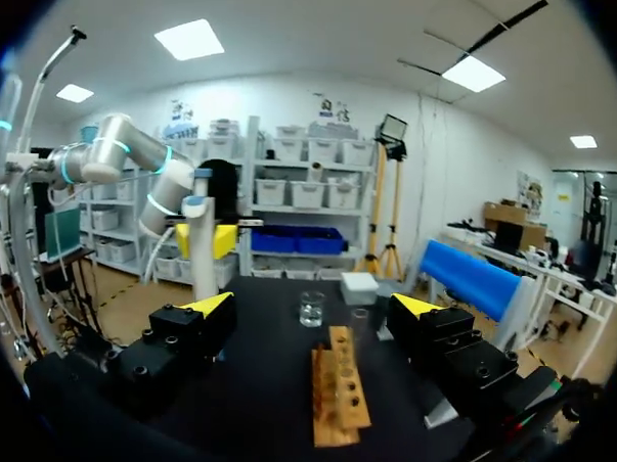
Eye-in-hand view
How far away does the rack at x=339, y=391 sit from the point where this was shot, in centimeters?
24.3
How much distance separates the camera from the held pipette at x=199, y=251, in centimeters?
16.8
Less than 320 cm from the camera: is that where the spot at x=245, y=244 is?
Yes
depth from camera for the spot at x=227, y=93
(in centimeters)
219.5
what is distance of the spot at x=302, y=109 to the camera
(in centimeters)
226.5
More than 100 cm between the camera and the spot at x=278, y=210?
Yes
